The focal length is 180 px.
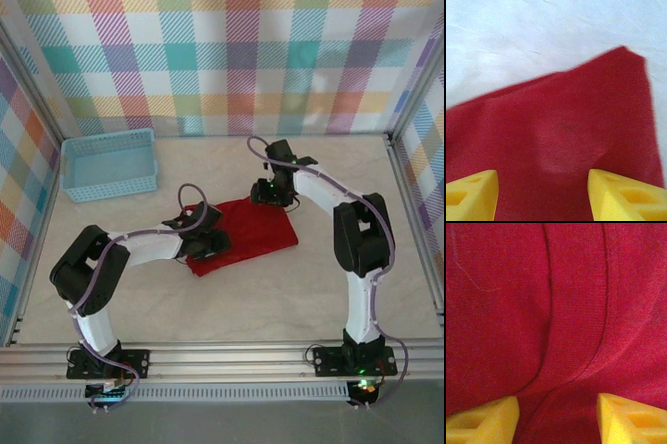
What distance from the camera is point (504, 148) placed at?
133 mm

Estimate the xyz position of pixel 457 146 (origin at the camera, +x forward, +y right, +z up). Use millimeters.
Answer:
(141, -81, -29)

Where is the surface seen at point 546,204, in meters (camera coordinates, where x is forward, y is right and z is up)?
(0.122, -0.007, -0.064)

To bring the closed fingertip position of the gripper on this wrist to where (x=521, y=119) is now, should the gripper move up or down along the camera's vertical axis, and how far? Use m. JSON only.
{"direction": "up", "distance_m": 0.029}

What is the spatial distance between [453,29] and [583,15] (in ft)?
0.364

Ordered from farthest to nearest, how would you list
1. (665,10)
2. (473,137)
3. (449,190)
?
(473,137) > (665,10) > (449,190)

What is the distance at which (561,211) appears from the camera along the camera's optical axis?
12.0 cm

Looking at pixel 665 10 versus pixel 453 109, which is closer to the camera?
pixel 665 10

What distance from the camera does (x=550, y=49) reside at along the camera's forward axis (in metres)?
0.135

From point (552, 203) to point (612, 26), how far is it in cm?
12.5

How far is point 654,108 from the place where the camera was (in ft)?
0.417

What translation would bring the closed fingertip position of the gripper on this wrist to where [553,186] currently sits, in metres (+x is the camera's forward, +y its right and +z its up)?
(0.029, 0.005, -0.016)

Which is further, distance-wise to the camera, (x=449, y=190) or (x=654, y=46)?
(x=654, y=46)

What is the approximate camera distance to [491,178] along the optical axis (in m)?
0.081

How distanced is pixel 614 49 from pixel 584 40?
2.1 centimetres

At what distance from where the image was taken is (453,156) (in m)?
0.142

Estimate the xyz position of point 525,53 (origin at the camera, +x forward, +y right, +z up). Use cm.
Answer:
(14.0, -2.4, 4.4)

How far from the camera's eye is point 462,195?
68mm

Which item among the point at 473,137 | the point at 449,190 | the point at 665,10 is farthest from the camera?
the point at 473,137

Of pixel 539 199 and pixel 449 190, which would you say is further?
pixel 539 199

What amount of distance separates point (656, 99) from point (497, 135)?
4.52 inches

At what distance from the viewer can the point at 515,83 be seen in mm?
145

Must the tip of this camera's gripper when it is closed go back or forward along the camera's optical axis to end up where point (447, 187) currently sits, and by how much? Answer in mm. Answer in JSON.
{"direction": "back", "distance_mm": 23}

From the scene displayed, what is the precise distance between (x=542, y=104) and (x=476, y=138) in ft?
0.199

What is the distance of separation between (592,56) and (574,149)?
0.216 feet

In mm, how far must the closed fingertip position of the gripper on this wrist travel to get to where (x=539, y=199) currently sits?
40

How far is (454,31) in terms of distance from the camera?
0.150 metres
